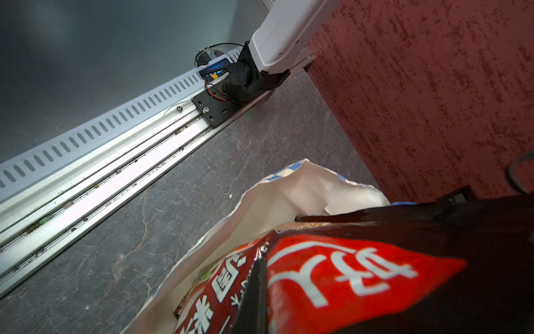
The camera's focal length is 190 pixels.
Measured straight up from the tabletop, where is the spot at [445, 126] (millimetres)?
Roughly 209 mm.
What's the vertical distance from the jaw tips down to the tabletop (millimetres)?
Roughly 293 mm.
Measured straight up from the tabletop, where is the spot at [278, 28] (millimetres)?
Roughly 218 mm.
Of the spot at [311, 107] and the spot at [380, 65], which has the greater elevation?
The spot at [380, 65].
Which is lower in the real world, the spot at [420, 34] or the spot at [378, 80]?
The spot at [378, 80].
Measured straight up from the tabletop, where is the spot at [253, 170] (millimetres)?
Roughly 0 mm.
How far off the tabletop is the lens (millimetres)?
Roughly 385 mm.
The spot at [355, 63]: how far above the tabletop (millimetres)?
Roughly 102 mm.
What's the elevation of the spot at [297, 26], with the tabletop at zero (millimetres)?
Roughly 240 mm.
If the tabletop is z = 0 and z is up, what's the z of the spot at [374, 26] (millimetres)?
Roughly 180 mm.
